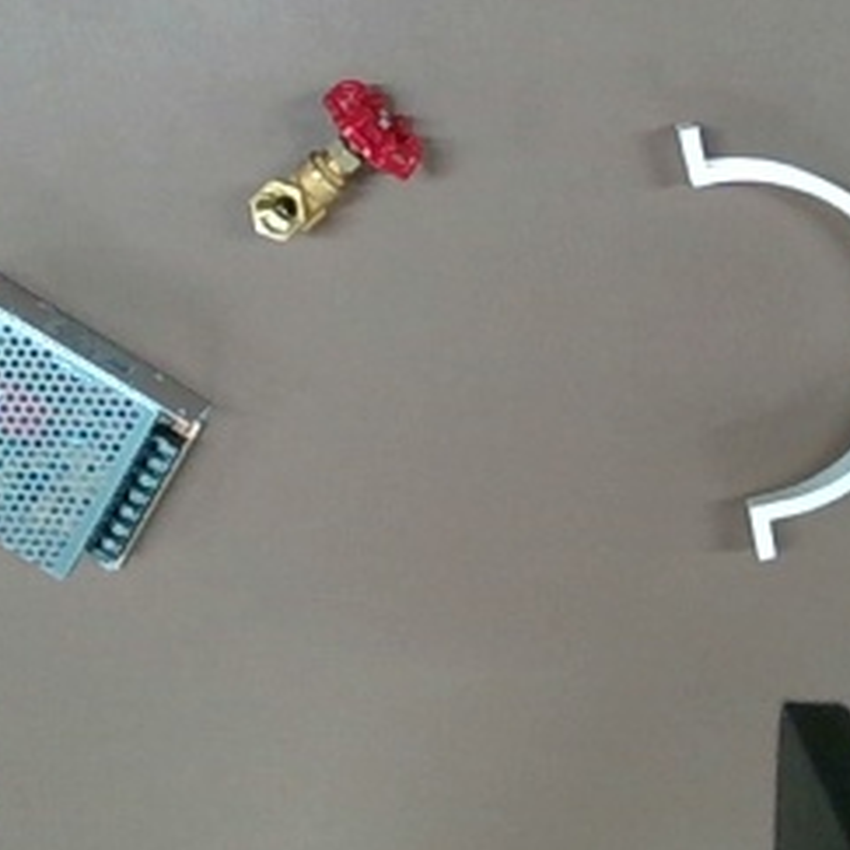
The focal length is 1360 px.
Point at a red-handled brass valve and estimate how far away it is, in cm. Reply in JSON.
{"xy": [376, 141], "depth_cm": 57.5}
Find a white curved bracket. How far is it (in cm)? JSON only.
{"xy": [711, 169], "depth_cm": 58.6}
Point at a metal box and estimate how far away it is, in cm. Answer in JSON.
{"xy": [26, 425], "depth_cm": 62.0}
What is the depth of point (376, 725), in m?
0.663
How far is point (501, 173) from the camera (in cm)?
61.7
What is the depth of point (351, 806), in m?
0.670
